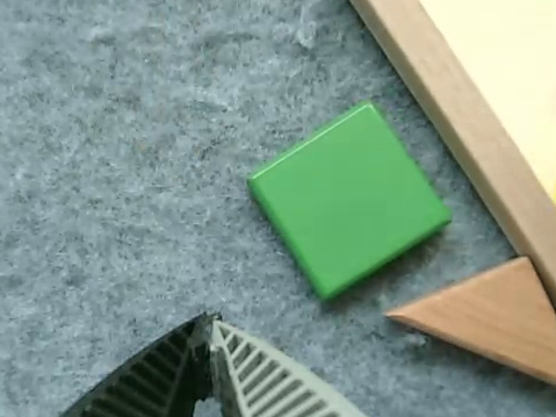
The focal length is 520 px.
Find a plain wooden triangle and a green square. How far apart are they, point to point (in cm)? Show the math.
Plain wooden triangle: at (499, 323), depth: about 11.7 cm
Green square: at (347, 196), depth: about 12.2 cm
Gap across the image: about 4.3 cm
Depth gap = 12.2 - 11.7 = 0.5 cm
Distance = sqrt(gap across the image^2 + depth gap^2) = sqrt(4.3^2 + 0.5^2) = 4.3 cm
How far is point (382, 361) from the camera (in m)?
0.129
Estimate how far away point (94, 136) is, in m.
0.138
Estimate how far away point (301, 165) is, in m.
0.124
